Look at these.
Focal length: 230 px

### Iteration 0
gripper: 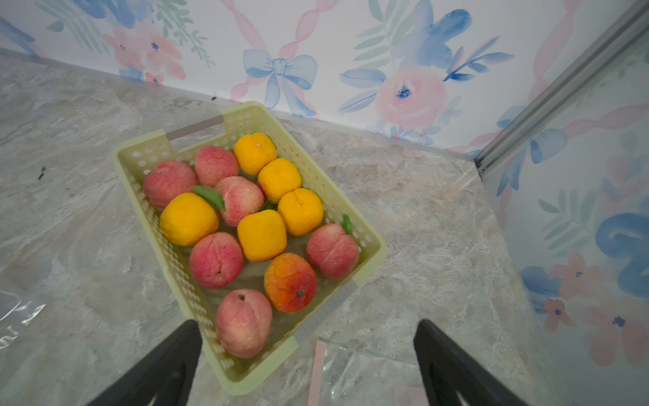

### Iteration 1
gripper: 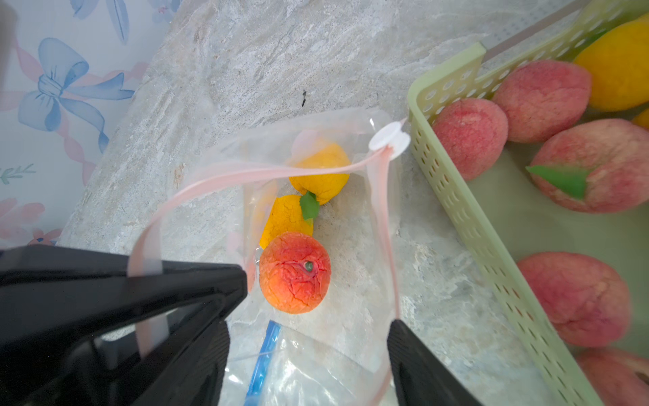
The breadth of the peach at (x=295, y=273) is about 5.9 cm.
